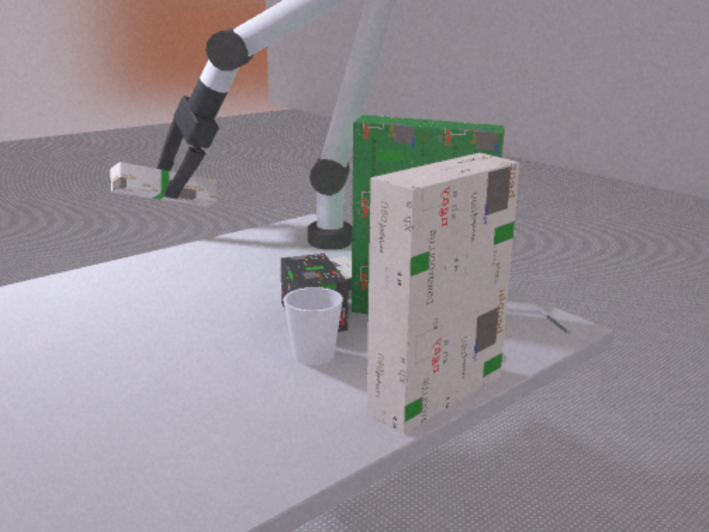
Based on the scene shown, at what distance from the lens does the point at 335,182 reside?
4.567 ft

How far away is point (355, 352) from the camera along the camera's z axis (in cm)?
106.2

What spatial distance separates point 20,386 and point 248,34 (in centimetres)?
65.5

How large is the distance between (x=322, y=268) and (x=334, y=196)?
0.990ft

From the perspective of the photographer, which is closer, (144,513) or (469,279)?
(144,513)

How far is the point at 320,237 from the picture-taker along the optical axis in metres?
1.428

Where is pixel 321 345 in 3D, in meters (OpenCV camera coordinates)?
(-0.043, 0.104, 1.016)

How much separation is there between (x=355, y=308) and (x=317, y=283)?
0.112 m

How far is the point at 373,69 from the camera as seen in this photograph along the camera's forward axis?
1.334 metres

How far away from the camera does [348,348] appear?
1.074 meters

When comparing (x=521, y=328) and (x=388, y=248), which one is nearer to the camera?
(x=388, y=248)

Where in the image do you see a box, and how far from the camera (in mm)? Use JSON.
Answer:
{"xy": [438, 285], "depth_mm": 845}

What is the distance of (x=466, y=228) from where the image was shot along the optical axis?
85.3cm

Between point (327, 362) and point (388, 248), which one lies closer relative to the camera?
point (388, 248)

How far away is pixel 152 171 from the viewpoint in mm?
1437

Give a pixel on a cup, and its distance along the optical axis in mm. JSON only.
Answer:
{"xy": [313, 324], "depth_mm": 997}

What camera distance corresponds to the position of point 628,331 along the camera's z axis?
2.597 meters

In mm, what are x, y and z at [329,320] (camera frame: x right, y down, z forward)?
(-31, 70, 1003)

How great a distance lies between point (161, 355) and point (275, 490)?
33.8cm
